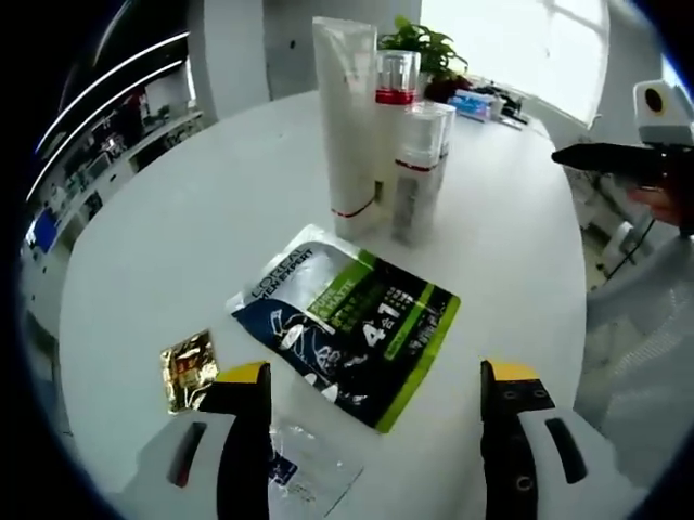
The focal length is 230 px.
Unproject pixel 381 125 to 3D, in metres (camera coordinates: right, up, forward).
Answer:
(0.009, 0.109, 0.152)

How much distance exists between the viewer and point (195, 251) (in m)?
0.206

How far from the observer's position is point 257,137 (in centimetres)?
42.9

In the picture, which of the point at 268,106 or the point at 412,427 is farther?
the point at 268,106

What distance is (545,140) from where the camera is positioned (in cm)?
59.2

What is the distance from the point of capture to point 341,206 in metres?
0.182

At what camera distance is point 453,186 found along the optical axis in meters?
0.283

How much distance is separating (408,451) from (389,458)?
1.3cm

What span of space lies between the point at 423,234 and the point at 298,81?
310.6 cm

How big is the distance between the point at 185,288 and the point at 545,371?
34.0 cm

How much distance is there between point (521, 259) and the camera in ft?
0.675

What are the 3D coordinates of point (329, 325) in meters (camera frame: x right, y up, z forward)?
(-0.029, -0.042, 0.159)

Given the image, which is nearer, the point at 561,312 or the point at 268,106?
the point at 561,312

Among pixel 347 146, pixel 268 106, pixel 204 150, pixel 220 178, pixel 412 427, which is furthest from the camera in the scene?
pixel 268 106

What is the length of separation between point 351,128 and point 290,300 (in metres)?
0.134

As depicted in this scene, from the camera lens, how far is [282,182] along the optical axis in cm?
28.5

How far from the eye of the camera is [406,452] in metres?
0.108
